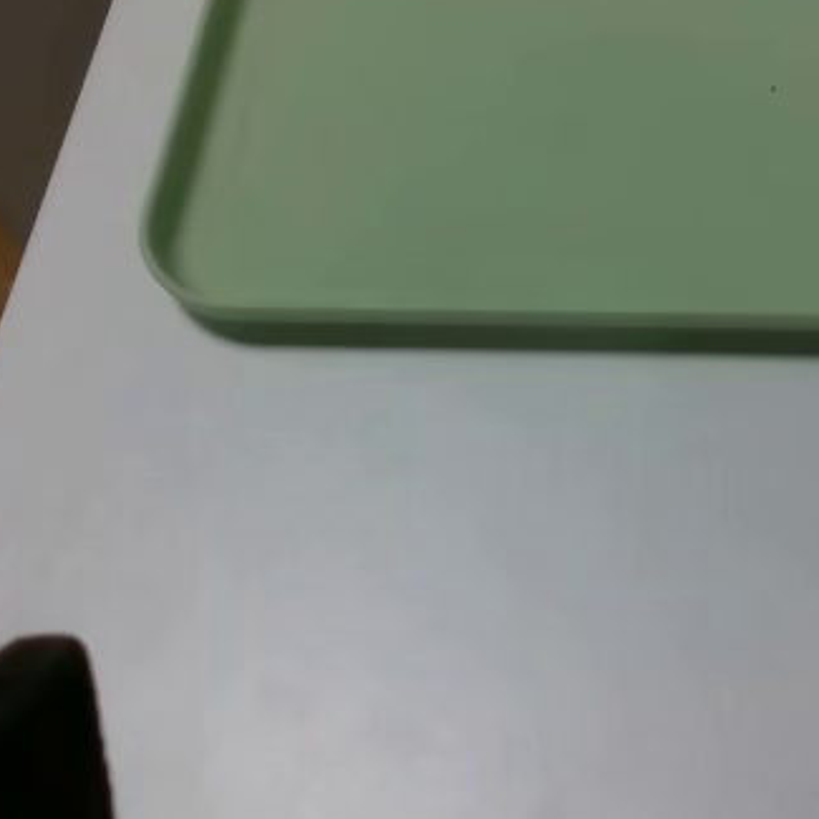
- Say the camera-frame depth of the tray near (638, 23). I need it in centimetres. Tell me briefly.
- 44.7 centimeters.
